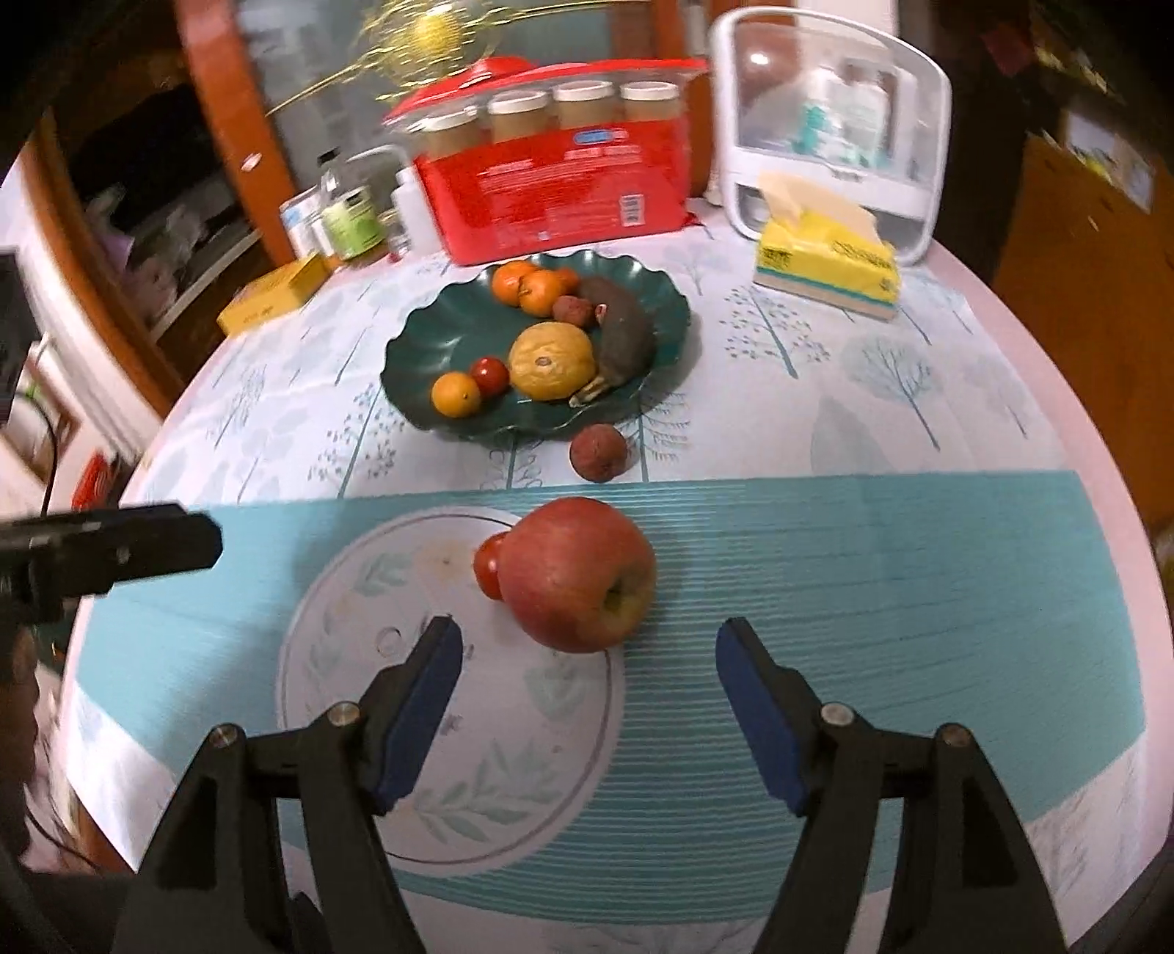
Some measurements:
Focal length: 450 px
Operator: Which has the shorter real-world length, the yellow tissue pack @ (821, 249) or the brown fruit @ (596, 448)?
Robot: brown fruit
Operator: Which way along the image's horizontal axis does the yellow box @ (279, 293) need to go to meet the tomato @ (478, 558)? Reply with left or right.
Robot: right
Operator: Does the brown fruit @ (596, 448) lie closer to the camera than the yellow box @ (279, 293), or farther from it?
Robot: closer
